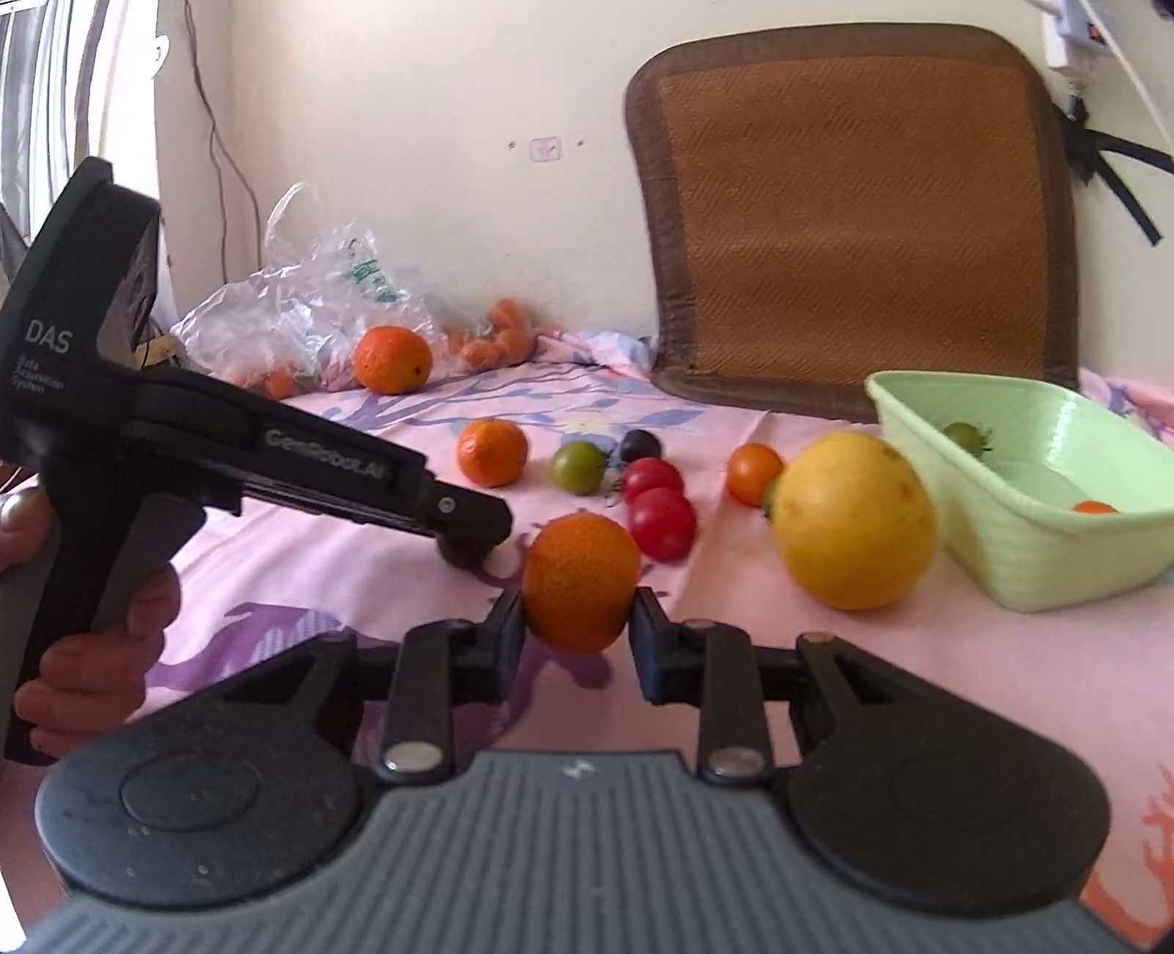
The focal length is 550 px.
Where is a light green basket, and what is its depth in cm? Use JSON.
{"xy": [1009, 521], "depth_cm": 14.6}
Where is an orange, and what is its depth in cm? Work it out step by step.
Pixel: (580, 577)
Opposite edges: (562, 650), (596, 514)
Size in the image = √((596 − 562)² + (650 − 514)²) = 140 px
True size ≈ 3.3 cm
Distance = focal length × true size ÷ size in the image = 550 × 3.3 ÷ 140 = 13.0 cm
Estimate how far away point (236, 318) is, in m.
0.494
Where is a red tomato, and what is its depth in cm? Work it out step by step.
Pixel: (662, 521)
Opposite edges: (662, 487), (662, 561)
Size in the image = 561 − 487 = 74 px
True size ≈ 3.0 cm
Distance = focal length × true size ÷ size in the image = 550 × 3.0 ÷ 74 = 22.3 cm
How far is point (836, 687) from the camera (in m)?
0.071
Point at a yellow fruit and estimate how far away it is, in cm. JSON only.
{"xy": [853, 521], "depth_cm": 15.8}
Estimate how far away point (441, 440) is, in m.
0.356
